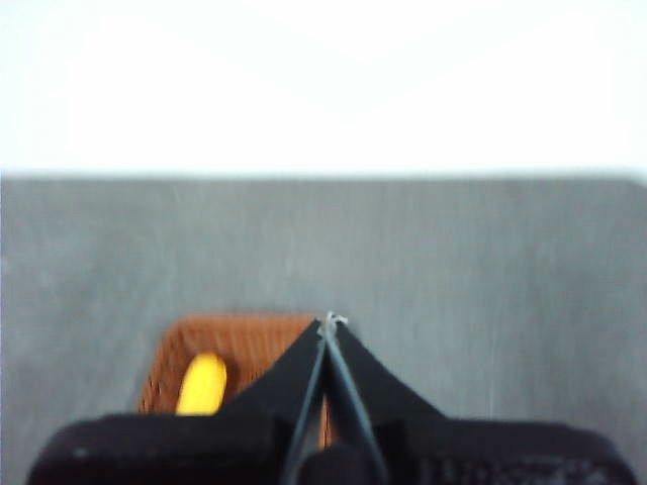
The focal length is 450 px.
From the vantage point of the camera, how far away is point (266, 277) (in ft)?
2.047

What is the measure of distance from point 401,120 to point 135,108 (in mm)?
395

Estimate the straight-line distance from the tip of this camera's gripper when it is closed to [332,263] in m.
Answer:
0.500

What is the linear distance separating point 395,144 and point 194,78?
11.95 inches

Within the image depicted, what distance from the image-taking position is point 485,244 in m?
0.641

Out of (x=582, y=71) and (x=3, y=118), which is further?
(x=3, y=118)

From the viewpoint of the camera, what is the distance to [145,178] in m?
0.775

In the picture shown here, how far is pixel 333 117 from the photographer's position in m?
0.664

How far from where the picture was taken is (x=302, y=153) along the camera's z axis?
0.719 m

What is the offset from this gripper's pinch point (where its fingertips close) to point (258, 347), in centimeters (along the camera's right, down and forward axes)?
(-8.2, 9.3, 37.6)

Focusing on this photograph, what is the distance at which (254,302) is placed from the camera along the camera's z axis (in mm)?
597

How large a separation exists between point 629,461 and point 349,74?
1.776 feet

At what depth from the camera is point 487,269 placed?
612 mm

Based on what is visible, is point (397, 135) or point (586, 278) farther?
point (397, 135)

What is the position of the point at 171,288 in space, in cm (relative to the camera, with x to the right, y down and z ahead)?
(-21.7, 6.4, 62.0)

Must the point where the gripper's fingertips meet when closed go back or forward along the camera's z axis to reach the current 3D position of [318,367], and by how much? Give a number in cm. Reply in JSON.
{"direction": "back", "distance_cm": 3.1}

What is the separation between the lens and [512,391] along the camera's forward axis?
1.642 feet

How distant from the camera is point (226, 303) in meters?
0.598

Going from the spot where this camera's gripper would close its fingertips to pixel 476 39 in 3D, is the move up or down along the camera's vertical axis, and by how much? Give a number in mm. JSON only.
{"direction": "up", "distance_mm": 273}

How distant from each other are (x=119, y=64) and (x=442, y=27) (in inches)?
17.00

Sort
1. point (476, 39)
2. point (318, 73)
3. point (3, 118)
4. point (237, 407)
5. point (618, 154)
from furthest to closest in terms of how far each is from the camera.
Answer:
point (3, 118), point (618, 154), point (318, 73), point (476, 39), point (237, 407)

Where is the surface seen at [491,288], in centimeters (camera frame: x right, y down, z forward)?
(20.7, 6.1, 59.1)

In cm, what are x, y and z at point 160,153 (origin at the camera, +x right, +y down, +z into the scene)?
(-27.9, -14.4, 74.6)

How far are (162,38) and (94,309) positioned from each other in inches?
14.44

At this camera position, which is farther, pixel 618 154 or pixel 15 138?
pixel 15 138

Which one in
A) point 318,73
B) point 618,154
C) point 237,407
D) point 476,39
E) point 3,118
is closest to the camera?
point 237,407

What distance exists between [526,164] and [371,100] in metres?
0.261
